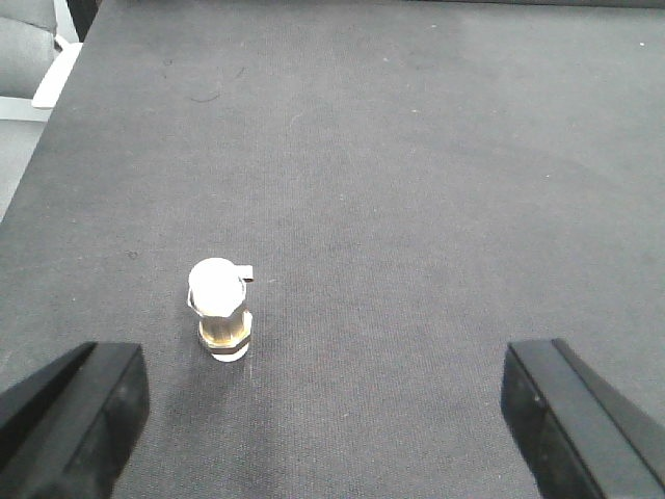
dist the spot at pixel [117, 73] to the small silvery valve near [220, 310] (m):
0.47
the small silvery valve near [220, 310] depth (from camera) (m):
0.35
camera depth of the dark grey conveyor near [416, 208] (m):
0.54
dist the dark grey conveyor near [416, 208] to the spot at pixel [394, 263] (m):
0.08
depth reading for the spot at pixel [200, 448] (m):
0.37
